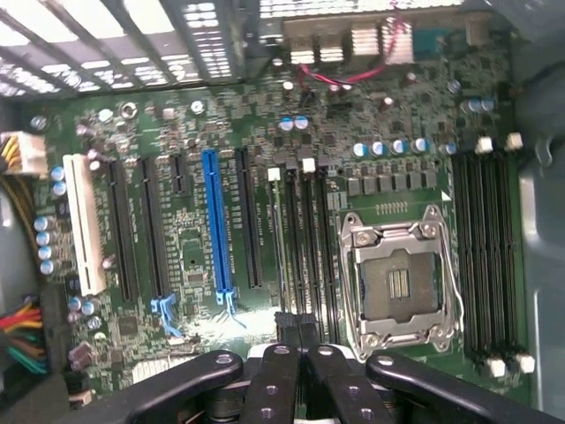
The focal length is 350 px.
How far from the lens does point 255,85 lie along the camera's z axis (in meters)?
0.23

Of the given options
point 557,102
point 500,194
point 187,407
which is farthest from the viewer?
point 500,194

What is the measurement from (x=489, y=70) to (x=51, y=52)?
263 mm

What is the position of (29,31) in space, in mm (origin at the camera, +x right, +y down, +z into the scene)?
(-104, -76, 142)

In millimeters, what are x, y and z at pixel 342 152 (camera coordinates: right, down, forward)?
(40, -43, 233)

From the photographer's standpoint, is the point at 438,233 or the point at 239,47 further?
the point at 438,233

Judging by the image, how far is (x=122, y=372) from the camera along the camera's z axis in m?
0.23

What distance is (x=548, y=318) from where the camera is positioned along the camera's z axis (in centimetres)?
23.1

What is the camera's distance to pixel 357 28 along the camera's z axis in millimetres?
201

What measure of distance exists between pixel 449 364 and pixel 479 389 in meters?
0.18

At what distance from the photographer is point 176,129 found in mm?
226

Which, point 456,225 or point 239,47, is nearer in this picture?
point 239,47

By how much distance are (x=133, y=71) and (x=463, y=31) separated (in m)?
0.20

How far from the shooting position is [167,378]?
89 mm

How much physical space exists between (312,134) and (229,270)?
10.5 centimetres

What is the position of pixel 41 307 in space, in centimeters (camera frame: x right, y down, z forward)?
(-14.3, 5.5, 20.4)

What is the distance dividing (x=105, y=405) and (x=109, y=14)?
13.7cm

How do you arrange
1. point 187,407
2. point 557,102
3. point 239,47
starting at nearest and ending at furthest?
point 187,407
point 239,47
point 557,102

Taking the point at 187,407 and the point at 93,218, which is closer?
the point at 187,407

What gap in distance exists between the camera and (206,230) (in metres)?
0.23

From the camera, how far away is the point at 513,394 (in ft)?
0.82

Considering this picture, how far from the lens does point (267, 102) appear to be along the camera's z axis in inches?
9.01

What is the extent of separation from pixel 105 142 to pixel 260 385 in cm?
19.8
